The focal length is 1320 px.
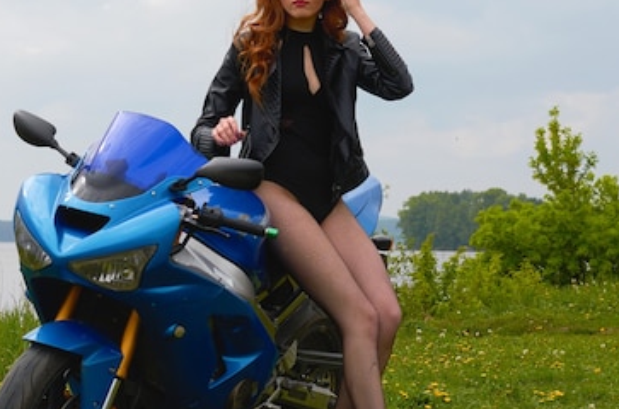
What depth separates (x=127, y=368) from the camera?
181 inches

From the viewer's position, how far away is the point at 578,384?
32.6 ft

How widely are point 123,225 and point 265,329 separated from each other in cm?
79

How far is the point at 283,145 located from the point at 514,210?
60.2 feet

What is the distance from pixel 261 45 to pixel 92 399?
1628 mm

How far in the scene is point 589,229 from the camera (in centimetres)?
2228

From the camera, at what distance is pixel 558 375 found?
33.8ft

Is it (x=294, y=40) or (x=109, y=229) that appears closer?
(x=109, y=229)

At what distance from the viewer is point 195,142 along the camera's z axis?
17.5 feet

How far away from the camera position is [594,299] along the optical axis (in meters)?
17.0

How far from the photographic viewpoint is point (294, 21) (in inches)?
215

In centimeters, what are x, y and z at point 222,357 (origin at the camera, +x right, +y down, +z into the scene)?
(-32, 56, 482)

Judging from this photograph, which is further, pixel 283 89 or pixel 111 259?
pixel 283 89

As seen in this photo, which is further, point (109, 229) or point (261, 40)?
point (261, 40)

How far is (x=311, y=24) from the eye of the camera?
18.0 ft

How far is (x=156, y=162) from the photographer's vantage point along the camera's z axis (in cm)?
474

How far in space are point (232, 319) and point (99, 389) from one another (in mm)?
563

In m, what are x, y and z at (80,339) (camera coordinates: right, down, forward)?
(-0.78, 0.46, 4.50)

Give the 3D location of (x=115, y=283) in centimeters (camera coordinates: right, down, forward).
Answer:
(-65, 26, 438)

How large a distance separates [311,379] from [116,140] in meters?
1.61

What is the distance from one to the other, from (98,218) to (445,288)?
1361 cm
